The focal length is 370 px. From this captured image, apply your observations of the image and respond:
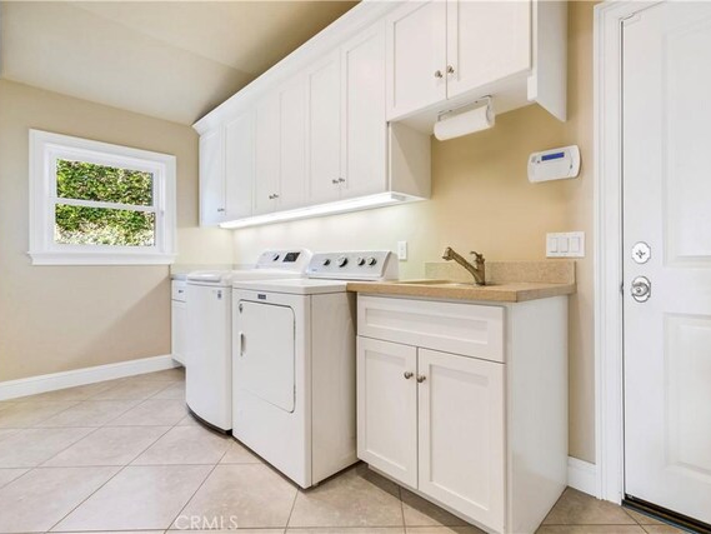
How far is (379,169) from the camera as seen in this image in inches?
78.8

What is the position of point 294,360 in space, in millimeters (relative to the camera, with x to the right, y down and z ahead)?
(-271, 419, 1682)

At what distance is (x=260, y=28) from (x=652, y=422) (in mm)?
3254

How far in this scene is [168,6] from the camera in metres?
2.54

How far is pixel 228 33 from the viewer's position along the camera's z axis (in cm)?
278

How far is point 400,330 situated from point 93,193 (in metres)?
3.13

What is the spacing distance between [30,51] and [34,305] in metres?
1.83

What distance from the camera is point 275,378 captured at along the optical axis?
5.88 ft

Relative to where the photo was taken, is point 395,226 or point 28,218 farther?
point 28,218

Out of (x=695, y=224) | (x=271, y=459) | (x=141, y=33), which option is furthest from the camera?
(x=141, y=33)

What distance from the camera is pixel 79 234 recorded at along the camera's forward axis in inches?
127

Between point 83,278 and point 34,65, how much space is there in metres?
1.60

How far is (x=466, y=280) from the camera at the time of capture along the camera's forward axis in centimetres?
196

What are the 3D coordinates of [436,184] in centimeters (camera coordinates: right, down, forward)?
(47, -47, 213)

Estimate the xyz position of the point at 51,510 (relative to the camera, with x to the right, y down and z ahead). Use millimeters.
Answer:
(-1225, 985, 1553)

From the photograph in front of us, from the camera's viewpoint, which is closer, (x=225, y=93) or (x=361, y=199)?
(x=361, y=199)

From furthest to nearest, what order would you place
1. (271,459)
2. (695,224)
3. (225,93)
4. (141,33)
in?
(225,93), (141,33), (271,459), (695,224)

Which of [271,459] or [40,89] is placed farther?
[40,89]

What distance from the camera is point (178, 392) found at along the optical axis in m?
2.97

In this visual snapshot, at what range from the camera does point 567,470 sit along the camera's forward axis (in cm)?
163

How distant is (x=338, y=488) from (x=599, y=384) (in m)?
1.22

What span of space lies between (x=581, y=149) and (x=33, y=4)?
3.34m

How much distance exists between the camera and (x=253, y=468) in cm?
185
